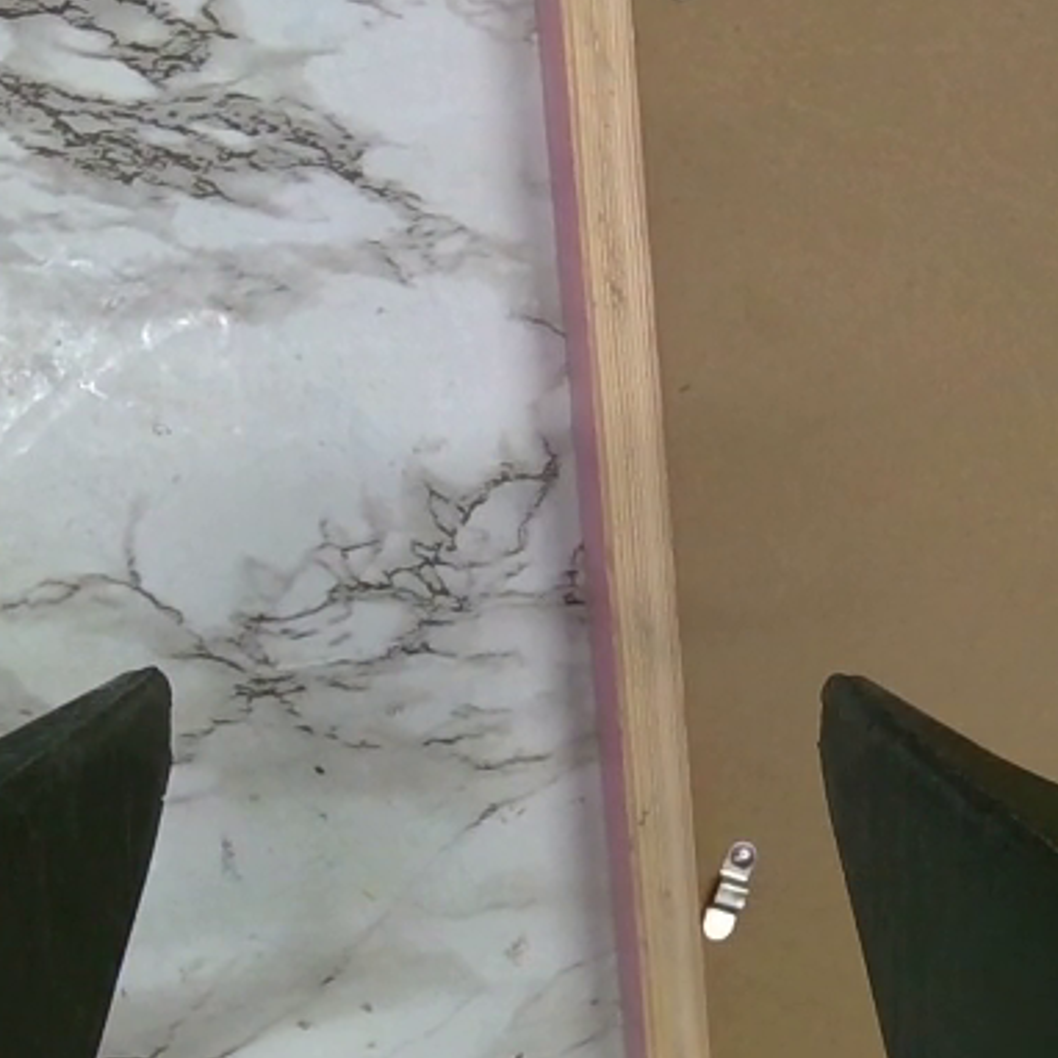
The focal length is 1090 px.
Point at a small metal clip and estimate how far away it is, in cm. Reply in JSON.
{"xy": [729, 901], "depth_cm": 26.0}
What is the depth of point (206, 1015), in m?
0.25
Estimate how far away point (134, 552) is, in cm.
23.1
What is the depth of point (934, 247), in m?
0.25
